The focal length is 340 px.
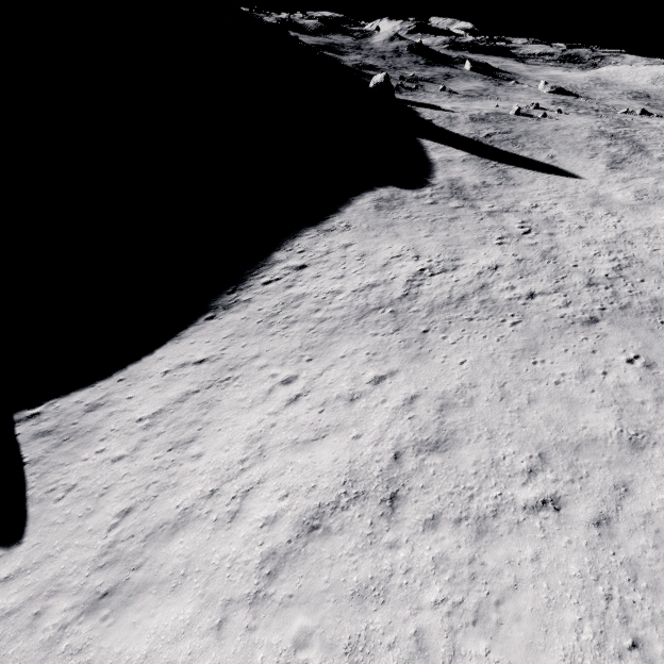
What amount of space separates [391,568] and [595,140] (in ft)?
180

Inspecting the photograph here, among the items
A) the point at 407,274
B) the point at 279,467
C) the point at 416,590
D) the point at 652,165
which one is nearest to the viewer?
the point at 416,590

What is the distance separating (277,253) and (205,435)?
12.8 metres

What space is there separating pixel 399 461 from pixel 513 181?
33876mm

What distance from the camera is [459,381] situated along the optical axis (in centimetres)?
1253

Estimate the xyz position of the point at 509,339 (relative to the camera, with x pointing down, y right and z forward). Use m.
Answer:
(0.33, 7.38, 14.16)

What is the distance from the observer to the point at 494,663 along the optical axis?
6585 millimetres

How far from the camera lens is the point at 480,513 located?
29.0ft

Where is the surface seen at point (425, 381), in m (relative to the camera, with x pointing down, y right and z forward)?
(1.84, 3.47, 12.69)

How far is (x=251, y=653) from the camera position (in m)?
6.95

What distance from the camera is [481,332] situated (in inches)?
576

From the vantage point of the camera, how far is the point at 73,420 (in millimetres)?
11893

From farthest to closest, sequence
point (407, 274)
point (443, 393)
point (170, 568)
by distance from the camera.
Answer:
point (407, 274)
point (443, 393)
point (170, 568)

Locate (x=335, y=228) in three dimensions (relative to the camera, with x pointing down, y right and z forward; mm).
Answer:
(-7229, 250, 23672)

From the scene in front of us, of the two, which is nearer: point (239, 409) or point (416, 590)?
point (416, 590)

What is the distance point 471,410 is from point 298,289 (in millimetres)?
10603

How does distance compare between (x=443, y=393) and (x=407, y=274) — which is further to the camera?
(x=407, y=274)

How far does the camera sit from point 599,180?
3266 cm

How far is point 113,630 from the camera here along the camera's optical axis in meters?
7.41

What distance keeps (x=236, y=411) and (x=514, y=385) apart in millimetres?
9974

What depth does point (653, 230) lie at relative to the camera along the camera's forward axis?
931 inches

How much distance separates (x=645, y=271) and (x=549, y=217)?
9.21 m

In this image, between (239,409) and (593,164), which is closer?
(239,409)
